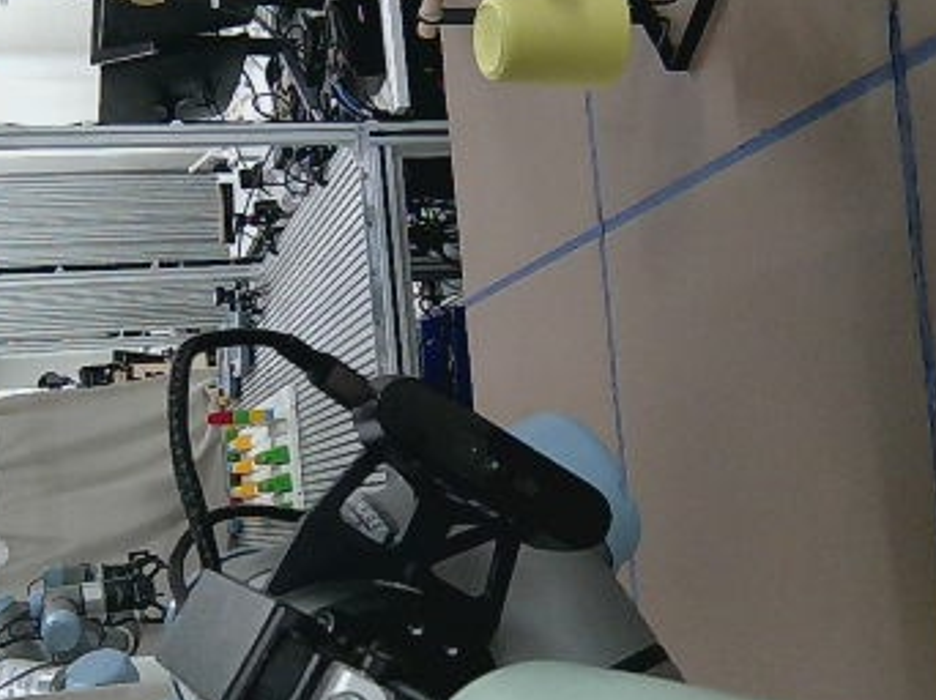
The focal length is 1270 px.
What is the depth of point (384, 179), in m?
2.08
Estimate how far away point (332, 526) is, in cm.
41.5
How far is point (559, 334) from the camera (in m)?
1.18
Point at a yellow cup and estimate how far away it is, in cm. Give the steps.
Pixel: (556, 31)
Endpoints: (474, 30), (630, 30)
Span in the image = 630 − 474 = 156 px
Actual span ≈ 10.1 cm
Depth = focal length × actual span / span in the image = 1270 × 10.1 / 156 = 82.2 cm
